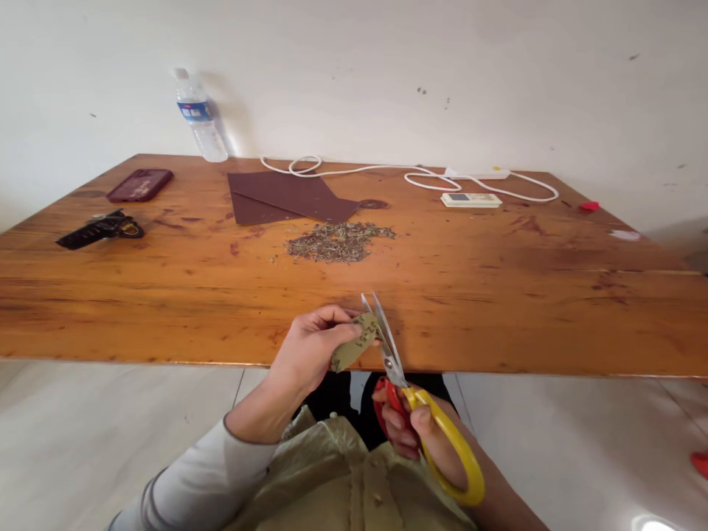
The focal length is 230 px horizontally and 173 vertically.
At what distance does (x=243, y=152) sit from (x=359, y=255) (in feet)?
1.788

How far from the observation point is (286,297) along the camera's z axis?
314mm

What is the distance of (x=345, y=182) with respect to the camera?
56.7 cm

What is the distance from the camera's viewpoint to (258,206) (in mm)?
457

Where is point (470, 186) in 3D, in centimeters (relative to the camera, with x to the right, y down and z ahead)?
(28.7, -26.1, 59.7)

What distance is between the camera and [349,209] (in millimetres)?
482

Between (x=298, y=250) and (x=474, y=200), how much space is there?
408mm

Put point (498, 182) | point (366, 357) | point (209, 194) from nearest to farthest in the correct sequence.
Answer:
point (366, 357) < point (209, 194) < point (498, 182)

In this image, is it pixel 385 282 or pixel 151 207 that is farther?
pixel 151 207

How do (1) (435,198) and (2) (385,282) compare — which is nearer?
(2) (385,282)

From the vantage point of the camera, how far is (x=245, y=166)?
59.8cm

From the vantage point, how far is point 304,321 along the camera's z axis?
0.760 ft

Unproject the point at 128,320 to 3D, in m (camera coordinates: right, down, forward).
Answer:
(-0.282, 0.091, 0.270)

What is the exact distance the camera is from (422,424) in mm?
194

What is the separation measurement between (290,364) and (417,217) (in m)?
0.422

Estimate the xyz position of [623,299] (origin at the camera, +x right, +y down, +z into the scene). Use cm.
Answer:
(40.3, 6.8, 37.5)

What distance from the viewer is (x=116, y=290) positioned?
0.297 meters

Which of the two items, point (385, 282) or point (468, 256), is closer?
point (385, 282)

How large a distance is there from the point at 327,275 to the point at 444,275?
18.3 cm

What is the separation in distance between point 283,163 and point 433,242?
1.665 ft

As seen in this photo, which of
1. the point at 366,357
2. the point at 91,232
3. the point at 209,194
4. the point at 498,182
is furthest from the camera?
the point at 498,182

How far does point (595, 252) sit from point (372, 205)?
0.426m

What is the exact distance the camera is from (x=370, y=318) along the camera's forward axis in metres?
0.258
